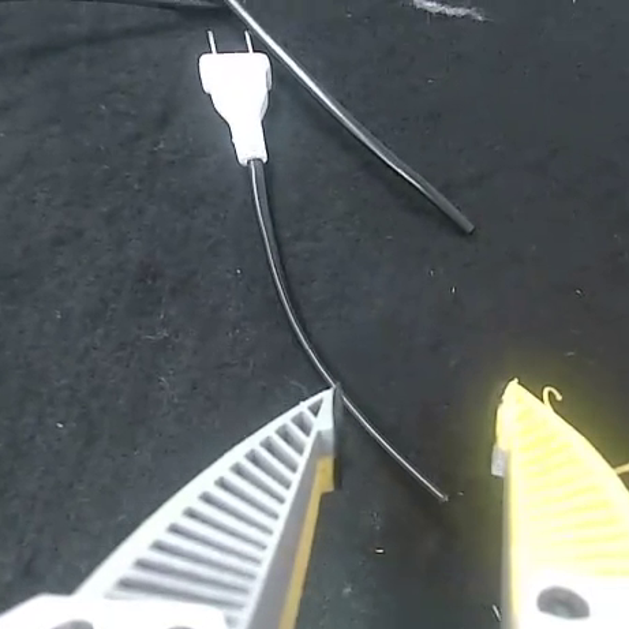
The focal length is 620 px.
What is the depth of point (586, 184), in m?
0.229
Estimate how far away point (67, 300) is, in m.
0.181
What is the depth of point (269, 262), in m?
0.194
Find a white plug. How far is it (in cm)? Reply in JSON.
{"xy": [236, 78], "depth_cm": 20.8}
